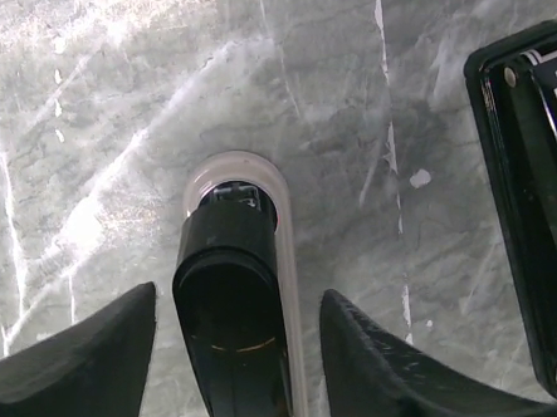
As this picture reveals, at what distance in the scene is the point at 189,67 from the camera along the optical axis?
16.0cm

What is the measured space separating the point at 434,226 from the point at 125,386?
0.12 meters

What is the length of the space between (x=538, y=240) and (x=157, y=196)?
127 mm

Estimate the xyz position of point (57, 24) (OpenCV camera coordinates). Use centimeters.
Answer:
(-7.0, -5.8, 15.4)

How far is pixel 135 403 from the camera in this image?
12.3cm

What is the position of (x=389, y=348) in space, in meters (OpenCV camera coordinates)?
(0.022, 0.027, 0.096)

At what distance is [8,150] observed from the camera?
0.17 meters

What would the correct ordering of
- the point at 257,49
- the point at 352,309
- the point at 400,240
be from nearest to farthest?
1. the point at 352,309
2. the point at 257,49
3. the point at 400,240

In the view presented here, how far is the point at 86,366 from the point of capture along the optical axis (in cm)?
8.8

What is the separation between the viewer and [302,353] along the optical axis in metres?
0.20

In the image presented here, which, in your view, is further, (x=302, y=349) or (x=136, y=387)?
(x=302, y=349)

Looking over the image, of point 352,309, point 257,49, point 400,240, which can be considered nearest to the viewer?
point 352,309

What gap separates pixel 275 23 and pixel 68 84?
0.230 feet

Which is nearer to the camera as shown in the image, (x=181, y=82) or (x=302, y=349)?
(x=181, y=82)

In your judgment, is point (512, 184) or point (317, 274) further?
point (317, 274)

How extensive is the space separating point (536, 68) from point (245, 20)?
0.08 m

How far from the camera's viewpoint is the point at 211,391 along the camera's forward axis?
0.449ft

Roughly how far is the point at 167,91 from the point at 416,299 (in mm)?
121

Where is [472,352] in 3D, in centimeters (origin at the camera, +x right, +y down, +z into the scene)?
(8.0, 5.9, 20.2)

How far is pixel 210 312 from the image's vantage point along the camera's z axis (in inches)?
4.79

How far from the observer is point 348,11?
0.515 ft

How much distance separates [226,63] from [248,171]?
3.5cm

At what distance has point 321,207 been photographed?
178mm
